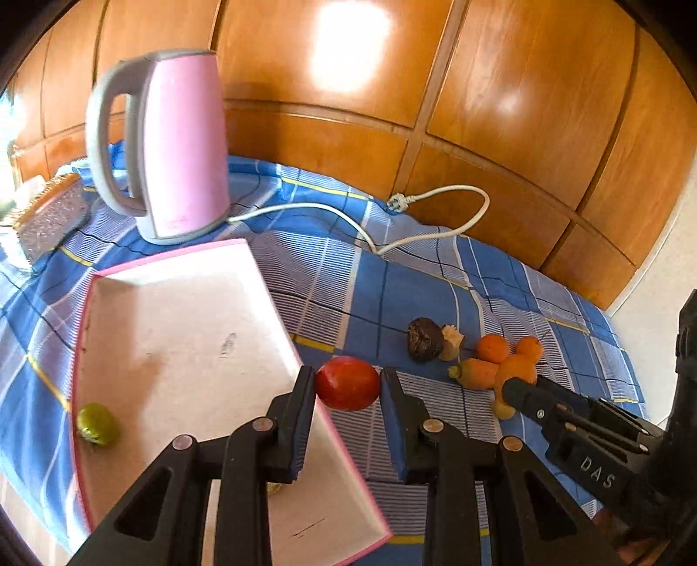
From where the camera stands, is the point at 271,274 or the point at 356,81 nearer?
the point at 271,274

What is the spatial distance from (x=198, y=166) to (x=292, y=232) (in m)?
0.149

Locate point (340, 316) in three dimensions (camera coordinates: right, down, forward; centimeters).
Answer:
(-0.5, 1.3, 26.4)

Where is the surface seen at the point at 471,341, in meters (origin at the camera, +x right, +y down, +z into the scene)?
(0.145, 0.044, 0.285)

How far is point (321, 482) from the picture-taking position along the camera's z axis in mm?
151

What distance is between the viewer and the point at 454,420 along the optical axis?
0.697ft

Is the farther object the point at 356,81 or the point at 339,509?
the point at 356,81

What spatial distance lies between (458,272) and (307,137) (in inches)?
12.85

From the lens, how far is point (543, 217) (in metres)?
0.411

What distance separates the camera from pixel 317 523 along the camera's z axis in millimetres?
129

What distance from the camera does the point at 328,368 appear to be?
0.117m

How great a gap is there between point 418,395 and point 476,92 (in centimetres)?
44.4

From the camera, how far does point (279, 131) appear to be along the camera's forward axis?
37.5 cm

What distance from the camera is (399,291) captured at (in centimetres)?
30.6

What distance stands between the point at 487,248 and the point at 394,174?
21.9 centimetres

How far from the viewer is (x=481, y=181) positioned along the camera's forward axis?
15.55 inches

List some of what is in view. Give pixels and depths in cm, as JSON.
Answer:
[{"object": "red fruit", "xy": [347, 383], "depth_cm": 11.3}]

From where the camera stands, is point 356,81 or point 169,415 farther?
point 356,81
